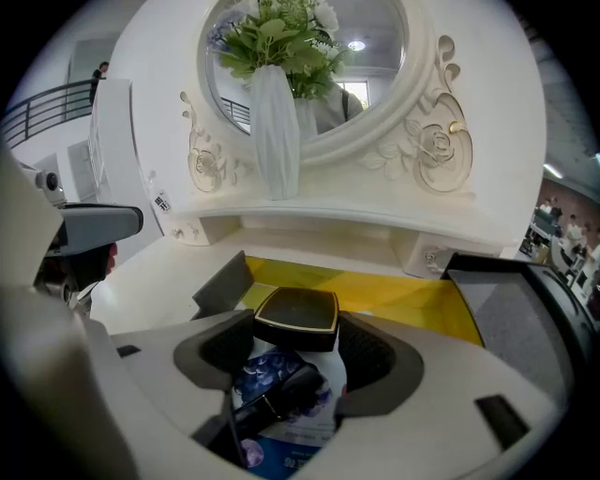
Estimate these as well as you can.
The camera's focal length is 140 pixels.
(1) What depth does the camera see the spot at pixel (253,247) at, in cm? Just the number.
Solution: 28.1
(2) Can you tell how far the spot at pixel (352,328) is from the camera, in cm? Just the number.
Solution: 7.3
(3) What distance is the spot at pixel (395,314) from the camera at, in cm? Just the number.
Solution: 12.1
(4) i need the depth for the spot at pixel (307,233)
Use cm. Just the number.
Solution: 30.7
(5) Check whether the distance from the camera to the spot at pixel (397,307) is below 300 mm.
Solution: Yes.
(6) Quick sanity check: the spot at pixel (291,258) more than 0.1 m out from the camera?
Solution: Yes.
